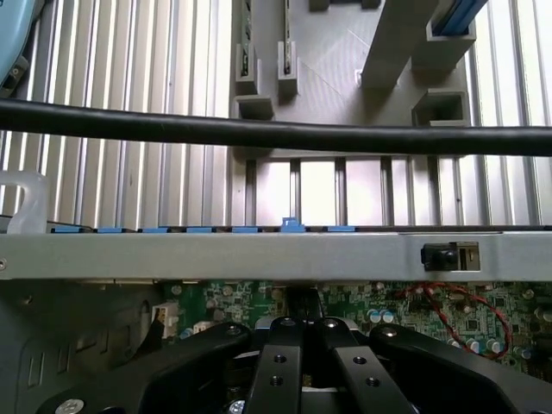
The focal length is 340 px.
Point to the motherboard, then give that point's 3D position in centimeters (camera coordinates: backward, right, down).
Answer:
(414, 310), at (-25.7, 10.6, 7.6)

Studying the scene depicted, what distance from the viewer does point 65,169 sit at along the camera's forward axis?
0.315 m

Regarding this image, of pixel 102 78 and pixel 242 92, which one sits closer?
pixel 242 92

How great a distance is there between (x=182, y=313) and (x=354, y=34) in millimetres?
287

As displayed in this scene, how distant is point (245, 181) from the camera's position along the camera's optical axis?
0.302m

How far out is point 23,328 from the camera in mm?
145

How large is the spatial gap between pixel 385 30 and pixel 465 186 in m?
0.148

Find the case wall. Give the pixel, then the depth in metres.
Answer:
[259,256], 0.121 metres

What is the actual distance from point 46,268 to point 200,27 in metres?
0.282

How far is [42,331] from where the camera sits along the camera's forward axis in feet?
0.513

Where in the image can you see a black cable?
(259, 133)

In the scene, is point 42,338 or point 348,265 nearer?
point 348,265

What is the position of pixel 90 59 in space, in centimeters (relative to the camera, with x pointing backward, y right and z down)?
(-32.7, -17.9, -14.8)

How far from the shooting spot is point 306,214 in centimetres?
29.4

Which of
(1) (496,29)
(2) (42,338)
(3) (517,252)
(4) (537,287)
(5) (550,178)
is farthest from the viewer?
(1) (496,29)

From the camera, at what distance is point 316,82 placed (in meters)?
0.303

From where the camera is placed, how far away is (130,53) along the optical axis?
1.067 ft

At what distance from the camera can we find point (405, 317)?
25.7cm

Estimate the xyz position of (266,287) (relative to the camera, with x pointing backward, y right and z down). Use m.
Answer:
(-0.270, -0.007, 0.061)

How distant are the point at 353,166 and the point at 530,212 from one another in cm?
15.2
